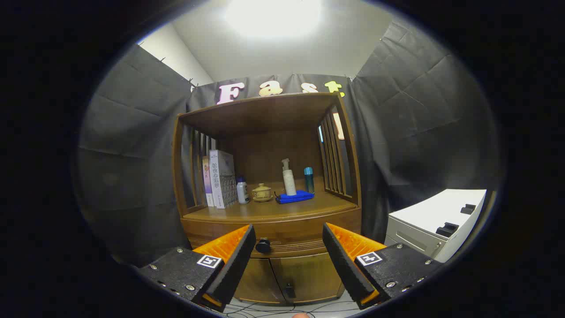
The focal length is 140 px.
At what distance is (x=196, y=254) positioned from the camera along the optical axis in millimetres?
64

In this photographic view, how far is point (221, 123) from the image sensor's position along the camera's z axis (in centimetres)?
52.1

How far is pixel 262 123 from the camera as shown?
60.5 cm

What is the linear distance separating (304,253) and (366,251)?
349 millimetres

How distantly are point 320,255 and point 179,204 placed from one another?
0.47 m

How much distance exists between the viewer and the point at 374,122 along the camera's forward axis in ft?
3.55

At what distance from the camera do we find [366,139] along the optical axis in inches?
47.42

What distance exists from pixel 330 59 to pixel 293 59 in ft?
2.16

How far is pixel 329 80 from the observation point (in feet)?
4.65

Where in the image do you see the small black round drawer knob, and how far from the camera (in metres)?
(263, 245), 0.311 metres

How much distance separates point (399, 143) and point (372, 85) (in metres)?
0.70

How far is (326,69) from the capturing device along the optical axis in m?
2.00

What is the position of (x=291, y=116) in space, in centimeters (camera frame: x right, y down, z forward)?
(1.7, -22.3, 55.8)

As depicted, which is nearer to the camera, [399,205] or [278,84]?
[399,205]

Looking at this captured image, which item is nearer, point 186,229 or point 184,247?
point 186,229

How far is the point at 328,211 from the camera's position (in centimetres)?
36.7

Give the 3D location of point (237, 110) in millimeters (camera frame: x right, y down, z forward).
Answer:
(-171, -214, 446)

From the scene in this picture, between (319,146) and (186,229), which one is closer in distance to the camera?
(186,229)
